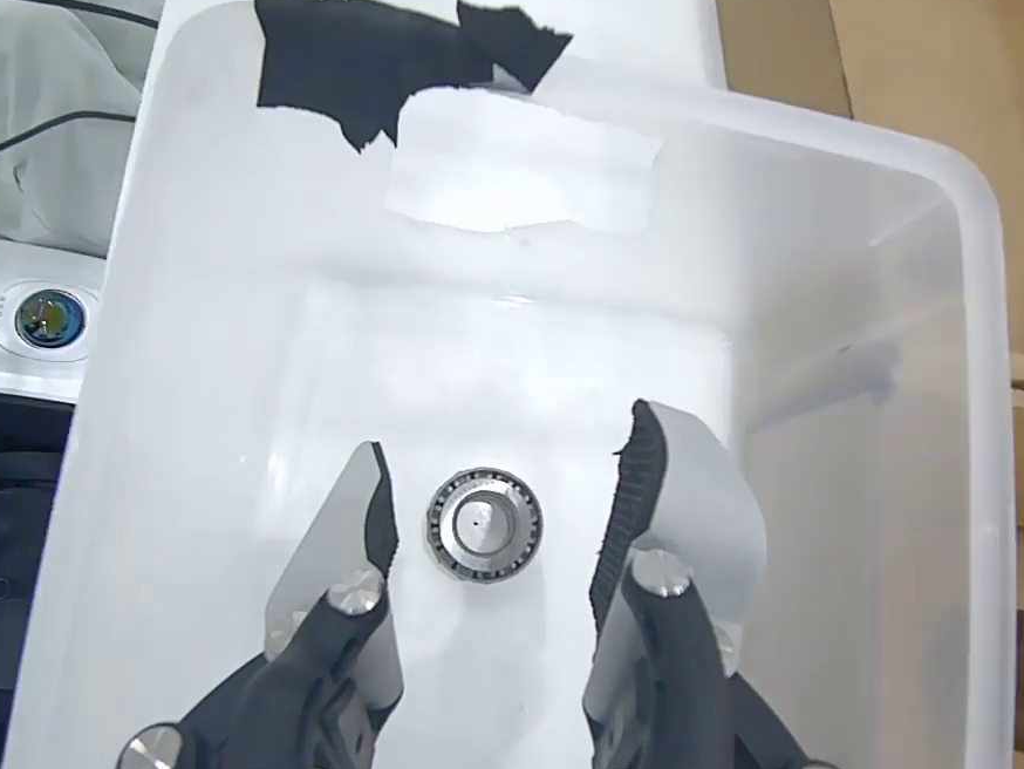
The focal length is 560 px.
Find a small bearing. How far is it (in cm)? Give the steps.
Position in the image: (482, 523)
Edge pixels: (484, 468), (484, 583)
Apparent size = 583 − 468 = 115 px
Real size ≈ 3.7 cm
Depth = focal length × real size / apparent size = 560 × 3.7 / 115 = 18.0 cm
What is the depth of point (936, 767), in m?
0.12
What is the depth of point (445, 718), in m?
0.19
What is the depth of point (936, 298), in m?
0.14
